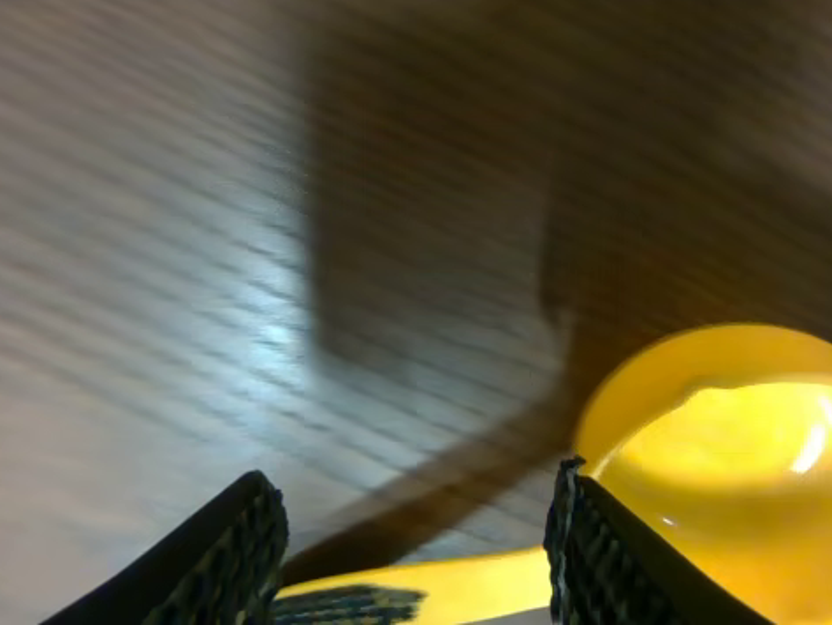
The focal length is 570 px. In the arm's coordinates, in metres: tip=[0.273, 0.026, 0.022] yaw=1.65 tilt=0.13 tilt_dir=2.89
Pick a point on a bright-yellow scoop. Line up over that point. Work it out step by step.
Bright-yellow scoop: pixel (778, 463)
Spot straight below the gripper: (411, 409)
Gap right in the image ≈ 0.076 m
Gap up in the image ≈ -0.006 m
Image right, in the arm's axes = (cos(yaw), sin(yaw)) = (cos(1.65), sin(1.65)) = (-0.079, 0.997)
Image up, in the arm's axes = (-sin(yaw), cos(yaw)) = (-0.997, -0.079)
Move = gap right × image right + gap up × image up = 0.076 × (-0.079, 0.997) + (-0.006) × (-0.997, -0.079) = (0.000, 0.076) m
New position = tip + move = (0.273, 0.026) + (0.000, 0.076) = (0.273, 0.102) m
Distance to move = √(0.000² + 0.076²) = 0.076 m
Lined up already (within 0.02 m)? 0.076 ≥ 0.02, so no
